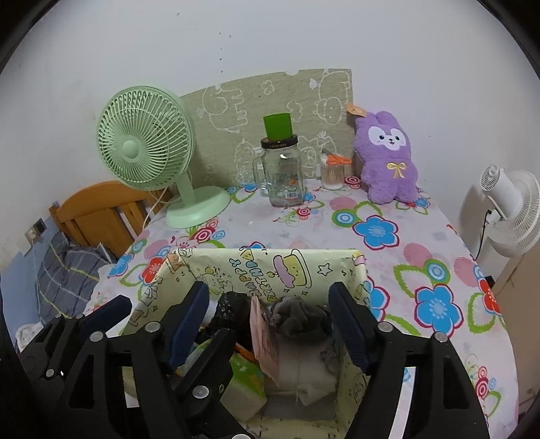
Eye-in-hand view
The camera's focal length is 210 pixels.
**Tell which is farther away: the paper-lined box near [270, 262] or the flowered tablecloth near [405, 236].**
the flowered tablecloth

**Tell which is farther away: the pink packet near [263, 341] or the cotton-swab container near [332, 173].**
the cotton-swab container

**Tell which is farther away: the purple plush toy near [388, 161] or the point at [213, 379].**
the purple plush toy near [388, 161]

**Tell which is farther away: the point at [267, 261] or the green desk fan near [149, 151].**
the green desk fan near [149, 151]

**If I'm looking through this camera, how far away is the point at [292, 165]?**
about 15 in

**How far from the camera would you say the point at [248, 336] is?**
about 7 in

